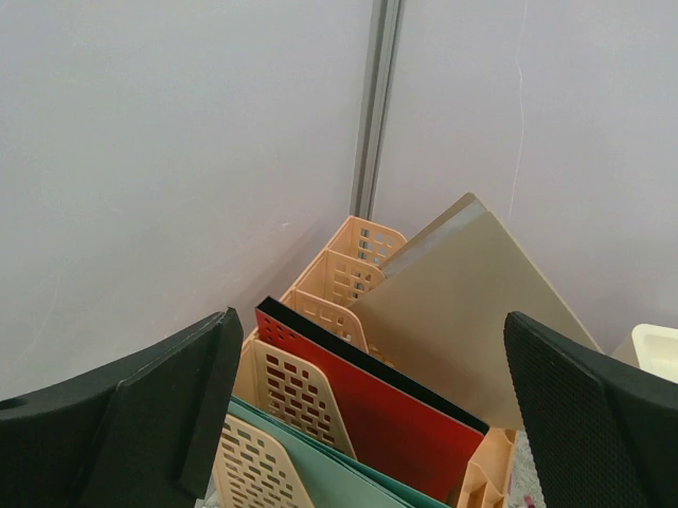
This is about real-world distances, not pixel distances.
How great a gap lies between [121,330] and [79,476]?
38.6 cm

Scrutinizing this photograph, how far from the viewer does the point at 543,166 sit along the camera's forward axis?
0.586 meters

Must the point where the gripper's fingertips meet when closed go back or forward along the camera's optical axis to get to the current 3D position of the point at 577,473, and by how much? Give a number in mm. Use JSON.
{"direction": "back", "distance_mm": 59}

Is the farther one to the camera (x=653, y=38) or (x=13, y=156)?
(x=653, y=38)

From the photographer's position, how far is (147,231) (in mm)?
405

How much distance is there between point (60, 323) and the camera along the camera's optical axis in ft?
1.201

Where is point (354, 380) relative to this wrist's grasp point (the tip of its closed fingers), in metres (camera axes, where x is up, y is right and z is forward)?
(-0.096, 0.004, 0.269)

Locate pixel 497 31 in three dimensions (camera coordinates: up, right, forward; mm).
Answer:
(268, 191, 532)

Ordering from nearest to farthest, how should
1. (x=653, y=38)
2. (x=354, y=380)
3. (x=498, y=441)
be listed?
(x=354, y=380) → (x=653, y=38) → (x=498, y=441)

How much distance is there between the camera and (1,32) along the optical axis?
0.261 metres

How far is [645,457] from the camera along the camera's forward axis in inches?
2.60

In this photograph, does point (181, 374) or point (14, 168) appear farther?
point (14, 168)

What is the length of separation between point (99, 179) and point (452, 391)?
1.323 ft

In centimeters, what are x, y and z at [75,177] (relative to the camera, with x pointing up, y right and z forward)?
(5.3, -18.1, 32.9)

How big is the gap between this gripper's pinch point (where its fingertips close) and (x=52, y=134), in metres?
0.266

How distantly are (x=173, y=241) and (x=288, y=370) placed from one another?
0.550 ft

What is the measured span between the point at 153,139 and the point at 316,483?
0.313 m

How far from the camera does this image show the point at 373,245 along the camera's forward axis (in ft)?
2.105

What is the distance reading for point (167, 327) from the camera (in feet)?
1.567

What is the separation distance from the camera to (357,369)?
0.405 m

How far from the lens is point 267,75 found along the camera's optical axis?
1.503 feet

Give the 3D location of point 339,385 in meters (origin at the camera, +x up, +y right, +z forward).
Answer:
(-0.127, 0.002, 0.437)

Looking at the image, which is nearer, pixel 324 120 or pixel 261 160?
pixel 261 160

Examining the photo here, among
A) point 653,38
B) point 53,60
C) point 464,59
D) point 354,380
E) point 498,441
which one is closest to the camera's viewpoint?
point 53,60

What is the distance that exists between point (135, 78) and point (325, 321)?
30.5cm

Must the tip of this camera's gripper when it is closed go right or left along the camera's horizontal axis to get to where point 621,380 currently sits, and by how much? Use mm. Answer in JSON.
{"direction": "right", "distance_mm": 42}

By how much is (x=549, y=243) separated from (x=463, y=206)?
13.16 inches
